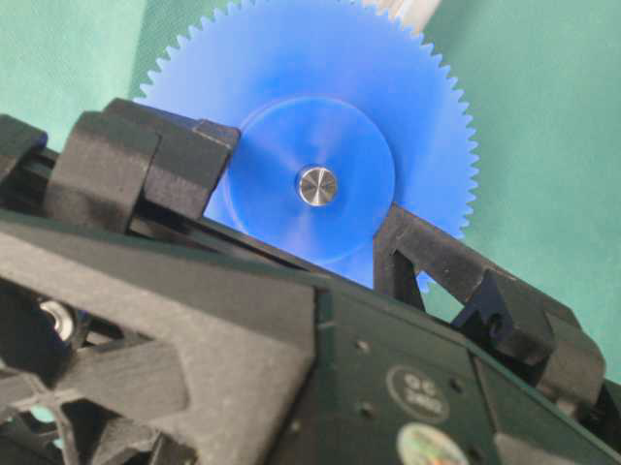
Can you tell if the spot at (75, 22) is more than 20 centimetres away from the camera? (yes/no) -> Yes
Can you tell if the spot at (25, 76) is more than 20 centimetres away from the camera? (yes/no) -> Yes
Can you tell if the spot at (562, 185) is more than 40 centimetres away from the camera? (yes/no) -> No
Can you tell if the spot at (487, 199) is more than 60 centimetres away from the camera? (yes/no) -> No
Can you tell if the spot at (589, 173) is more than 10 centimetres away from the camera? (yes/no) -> Yes
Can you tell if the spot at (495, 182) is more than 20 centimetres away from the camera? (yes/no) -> Yes
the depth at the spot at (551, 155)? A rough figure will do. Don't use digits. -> Twenty-four centimetres
